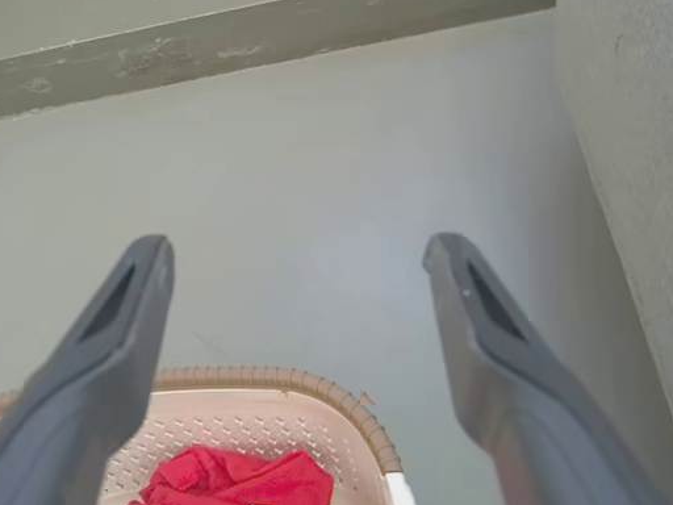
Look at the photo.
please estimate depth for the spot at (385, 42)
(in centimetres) 62.1 cm
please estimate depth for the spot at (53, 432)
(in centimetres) 7.0 cm
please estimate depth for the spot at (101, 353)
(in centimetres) 8.0 cm
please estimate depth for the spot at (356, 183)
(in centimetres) 54.4 cm
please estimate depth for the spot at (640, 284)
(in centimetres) 31.4 cm
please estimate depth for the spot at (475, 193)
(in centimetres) 51.8 cm
